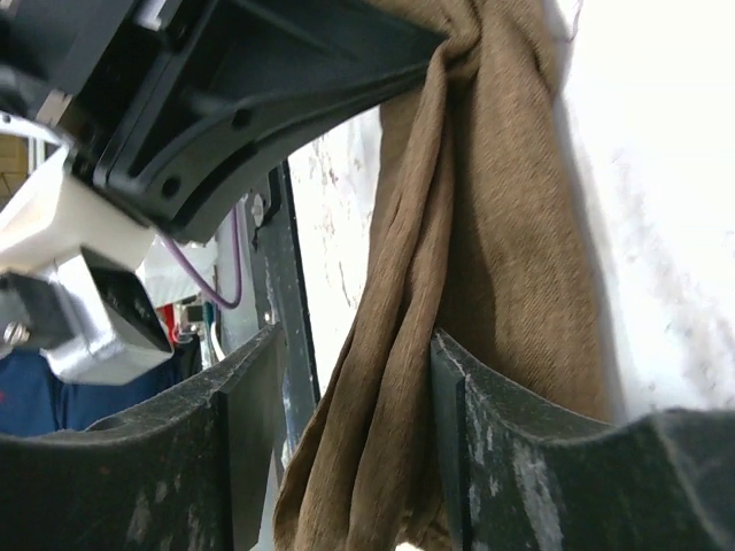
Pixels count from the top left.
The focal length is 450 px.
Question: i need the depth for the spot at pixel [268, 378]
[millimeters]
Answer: Somewhere near 125mm.

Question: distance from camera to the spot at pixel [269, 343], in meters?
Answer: About 0.127m from the camera.

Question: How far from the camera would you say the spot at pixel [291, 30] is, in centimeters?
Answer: Roughly 15.6cm from the viewpoint.

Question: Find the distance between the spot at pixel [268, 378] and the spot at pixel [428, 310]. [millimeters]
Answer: It comes to 54mm.

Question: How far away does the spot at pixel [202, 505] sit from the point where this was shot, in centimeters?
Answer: Around 7.8cm.

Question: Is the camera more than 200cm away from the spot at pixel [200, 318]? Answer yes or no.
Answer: no

